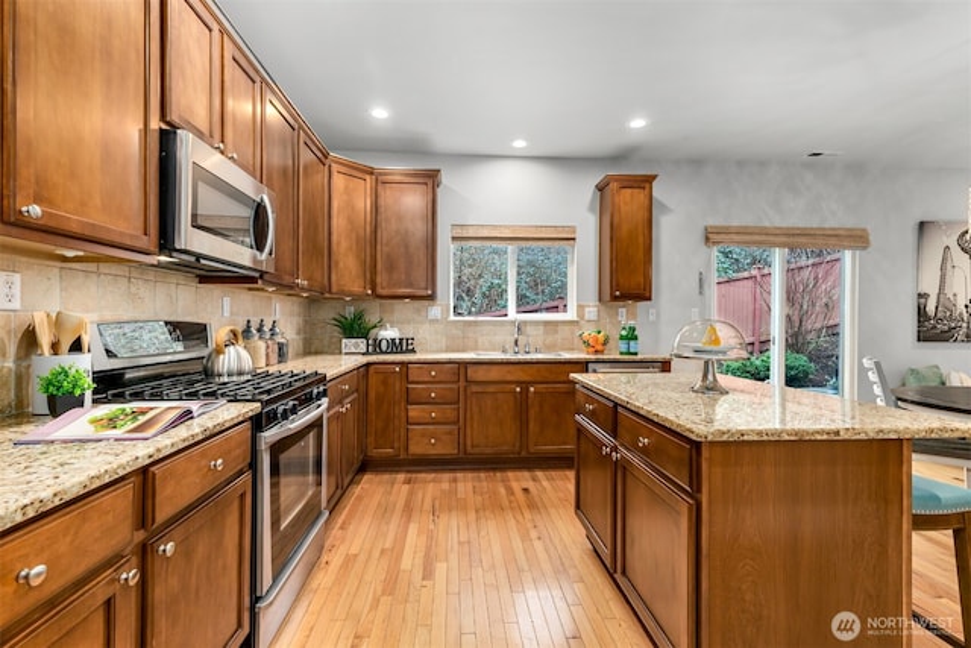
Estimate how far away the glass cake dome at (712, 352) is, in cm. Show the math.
Opposite edges: (671, 354), (748, 355)
Actual size ≈ 30.3 cm
Apparent size = sqrt((748 - 671)^2 + (355 - 354)^2) = 77 px
Focal length ≈ 460 px
Depth = focal length * actual size / apparent size = 460 * 30.3 / 77 = 181.0 cm
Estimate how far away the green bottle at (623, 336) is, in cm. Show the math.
Opposite edges: (624, 322), (624, 355)
Actual size ≈ 29.1 cm
Apparent size = 355 - 322 = 33 px
Depth = focal length * actual size / apparent size = 460 * 29.1 / 33 = 405.6 cm
